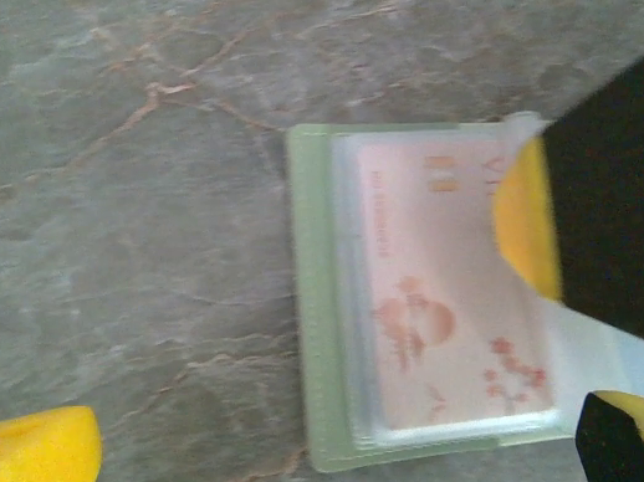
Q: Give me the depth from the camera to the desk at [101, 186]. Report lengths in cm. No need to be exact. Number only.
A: 16
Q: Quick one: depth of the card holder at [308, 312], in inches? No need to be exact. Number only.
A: 6
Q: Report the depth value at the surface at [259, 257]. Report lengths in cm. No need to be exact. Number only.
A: 16
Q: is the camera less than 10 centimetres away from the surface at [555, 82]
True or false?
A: false
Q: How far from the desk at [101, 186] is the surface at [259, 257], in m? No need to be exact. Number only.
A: 0.06
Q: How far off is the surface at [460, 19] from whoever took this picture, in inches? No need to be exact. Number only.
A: 7
